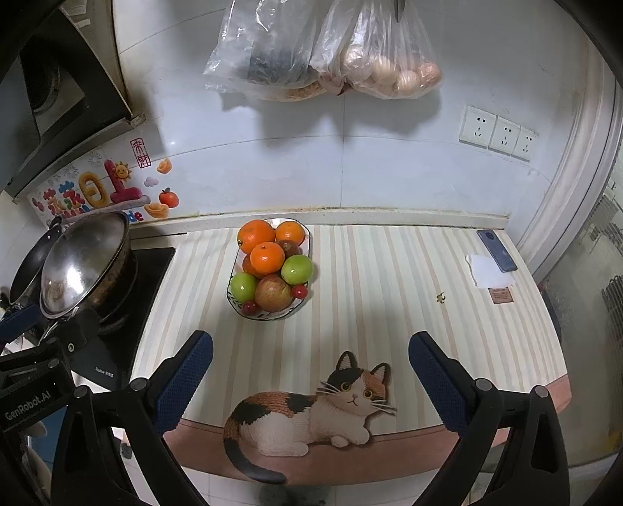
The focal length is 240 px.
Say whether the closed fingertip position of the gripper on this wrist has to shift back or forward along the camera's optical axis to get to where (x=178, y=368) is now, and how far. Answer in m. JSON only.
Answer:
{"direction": "back", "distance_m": 0.049}

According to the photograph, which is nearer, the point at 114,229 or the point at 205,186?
the point at 114,229

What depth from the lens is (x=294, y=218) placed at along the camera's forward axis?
59.0 centimetres

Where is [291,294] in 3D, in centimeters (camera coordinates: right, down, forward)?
(-3.2, 5.3, 42.6)

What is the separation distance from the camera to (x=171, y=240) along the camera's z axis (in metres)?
0.603

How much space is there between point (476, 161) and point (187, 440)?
0.837 metres

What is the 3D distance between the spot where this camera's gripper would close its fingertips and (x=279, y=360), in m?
0.297

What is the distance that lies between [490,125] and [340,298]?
1.726ft

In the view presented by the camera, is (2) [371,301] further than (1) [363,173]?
No

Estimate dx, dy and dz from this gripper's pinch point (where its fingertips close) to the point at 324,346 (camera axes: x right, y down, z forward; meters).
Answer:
(0.025, 0.108, 0.276)

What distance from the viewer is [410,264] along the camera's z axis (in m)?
0.513

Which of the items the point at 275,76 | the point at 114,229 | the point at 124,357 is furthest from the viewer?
the point at 114,229

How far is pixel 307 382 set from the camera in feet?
1.195

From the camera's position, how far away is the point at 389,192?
540 millimetres

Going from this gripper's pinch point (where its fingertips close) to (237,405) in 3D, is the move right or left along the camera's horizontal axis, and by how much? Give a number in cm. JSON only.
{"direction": "left", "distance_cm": 12.0}

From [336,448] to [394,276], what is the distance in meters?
0.356

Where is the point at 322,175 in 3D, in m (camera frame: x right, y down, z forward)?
(0.030, -0.199, 0.510)

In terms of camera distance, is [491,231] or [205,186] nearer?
[205,186]

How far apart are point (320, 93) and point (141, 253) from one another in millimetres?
610

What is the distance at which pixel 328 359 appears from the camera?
389mm

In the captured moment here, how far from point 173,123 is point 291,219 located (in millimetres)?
366

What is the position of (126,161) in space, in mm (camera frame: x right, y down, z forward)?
(-464, -263, 436)

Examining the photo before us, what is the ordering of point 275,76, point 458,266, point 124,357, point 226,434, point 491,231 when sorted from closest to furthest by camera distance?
point 275,76 < point 226,434 < point 124,357 < point 458,266 < point 491,231

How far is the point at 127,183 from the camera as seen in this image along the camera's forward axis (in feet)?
1.598

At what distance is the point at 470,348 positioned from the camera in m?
0.373

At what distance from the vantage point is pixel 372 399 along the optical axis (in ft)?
1.110

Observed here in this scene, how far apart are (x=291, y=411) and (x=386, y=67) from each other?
549 millimetres
